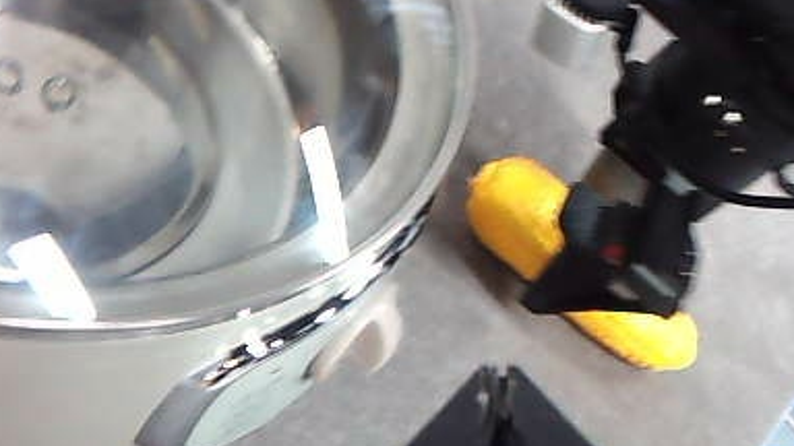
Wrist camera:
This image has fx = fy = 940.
**Question:** Swiping on a touchscreen showing this image from the lid @ (131, 108) straight over to the corn @ (520, 219), would the swipe go right or left? Return JSON.
**Answer:** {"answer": "right"}

**Question:** In a horizontally flipped copy of this photo, which side of the lid @ (131, 108) would the corn @ (520, 219) be on: left or right? Return JSON.
**Answer:** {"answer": "left"}

